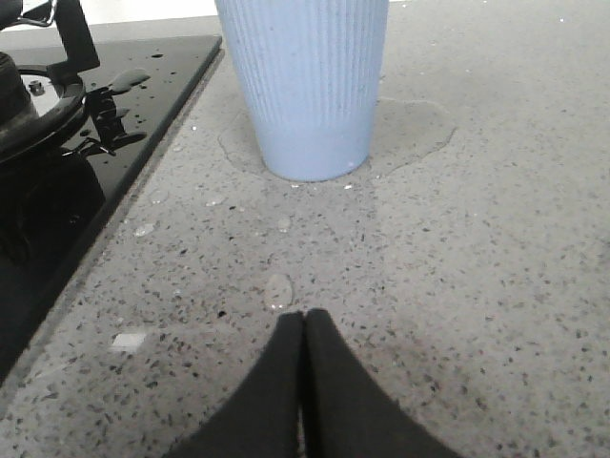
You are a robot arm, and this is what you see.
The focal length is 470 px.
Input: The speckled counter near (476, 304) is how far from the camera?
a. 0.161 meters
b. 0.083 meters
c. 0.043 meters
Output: a.
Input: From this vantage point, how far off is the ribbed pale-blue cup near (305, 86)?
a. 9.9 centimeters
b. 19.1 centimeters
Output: b.
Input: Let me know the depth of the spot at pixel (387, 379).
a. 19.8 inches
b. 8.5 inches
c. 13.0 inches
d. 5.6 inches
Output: d.
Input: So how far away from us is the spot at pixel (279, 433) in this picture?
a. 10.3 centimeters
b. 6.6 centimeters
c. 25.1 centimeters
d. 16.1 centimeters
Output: b.
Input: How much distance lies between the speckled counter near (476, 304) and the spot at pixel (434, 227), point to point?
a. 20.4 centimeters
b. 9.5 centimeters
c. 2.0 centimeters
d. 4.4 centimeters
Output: d.
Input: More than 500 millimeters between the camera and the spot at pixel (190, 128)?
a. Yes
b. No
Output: b.
